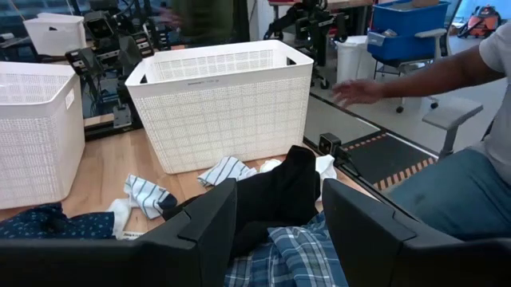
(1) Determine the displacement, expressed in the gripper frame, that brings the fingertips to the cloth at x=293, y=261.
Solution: About 2 cm right, 13 cm down and 10 cm forward.
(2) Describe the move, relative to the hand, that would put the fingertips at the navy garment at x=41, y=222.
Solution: You'd move 32 cm left, 18 cm down and 21 cm forward.
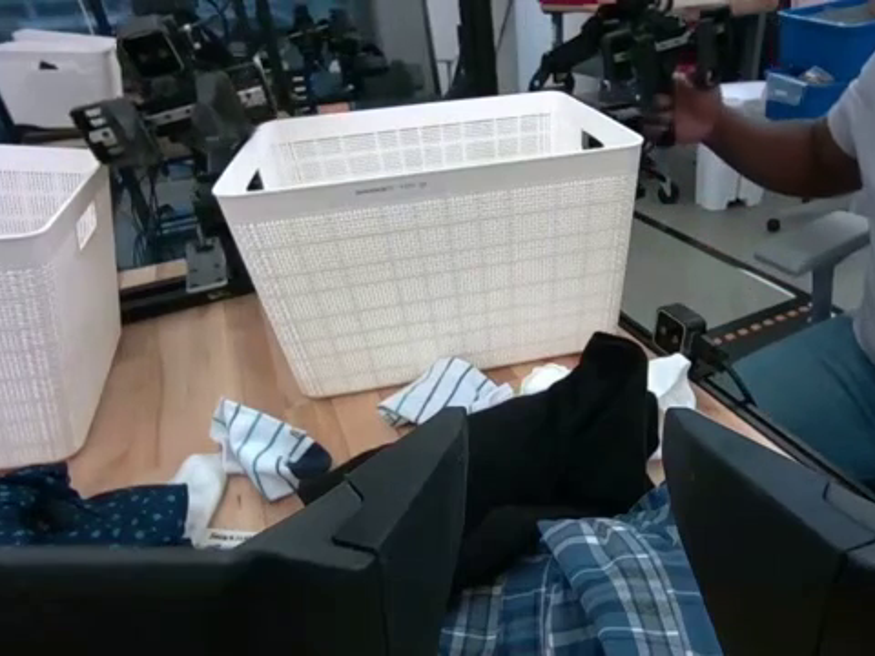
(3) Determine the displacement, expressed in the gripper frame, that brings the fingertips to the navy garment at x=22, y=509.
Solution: About 32 cm left, 18 cm down and 21 cm forward.
